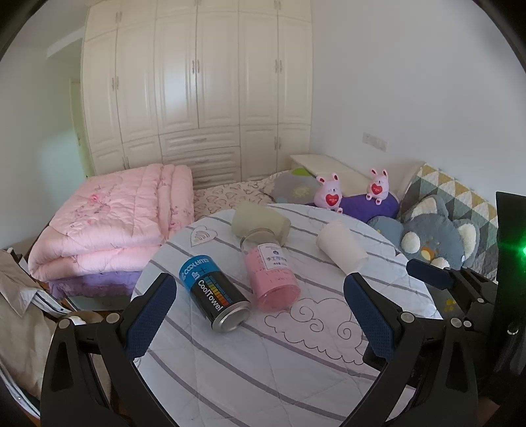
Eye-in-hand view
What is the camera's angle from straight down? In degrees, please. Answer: roughly 58°
